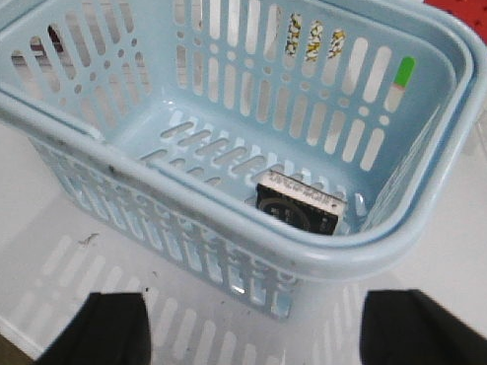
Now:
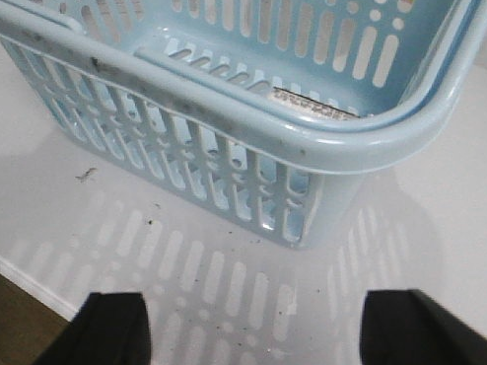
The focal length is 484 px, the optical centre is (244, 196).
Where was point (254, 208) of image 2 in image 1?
[247, 284]
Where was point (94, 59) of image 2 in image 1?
[111, 167]
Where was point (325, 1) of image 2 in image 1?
[319, 95]
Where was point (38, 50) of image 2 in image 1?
[60, 151]
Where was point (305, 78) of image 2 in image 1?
[298, 155]
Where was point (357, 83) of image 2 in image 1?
[346, 164]
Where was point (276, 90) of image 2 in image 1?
[271, 173]
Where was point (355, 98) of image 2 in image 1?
[344, 176]
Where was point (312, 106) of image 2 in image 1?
[303, 189]
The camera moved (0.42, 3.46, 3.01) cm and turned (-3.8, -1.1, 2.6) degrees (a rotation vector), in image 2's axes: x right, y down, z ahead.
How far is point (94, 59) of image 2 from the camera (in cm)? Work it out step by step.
Same point in image 1: (111, 167)
Lens distortion: small
Without the rotation = (111, 167) rotated by (3.8, 1.1, -2.6) degrees = (118, 141)
Disparity in y = 141 - 59 = 82 px
Pixels from centre = 141 - 196 = -55 px
Depth = (focal length · move down - pixels from centre · move ahead) / disparity = (484 · 3.46 - (-55) · 3.01) / 82 = (1674.64 - (-165.55)) / 82 = 1840.19 / 82 = 22.4 cm
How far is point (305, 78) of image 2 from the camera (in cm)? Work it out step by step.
Same point in image 1: (298, 155)
Lens distortion: small
Without the rotation = (298, 155) rotated by (3.8, 1.1, -2.6) degrees = (305, 120)
Disparity in y = 120 - 78 = 42 px
Pixels from centre = 120 - 196 = -76 px
Depth = (focal length · move down - pixels from centre · move ahead) / disparity = (484 · 3.46 - (-76) · 3.01) / 42 = (1674.64 - (-228.76)) / 42 = 1903.4 / 42 = 45.3 cm
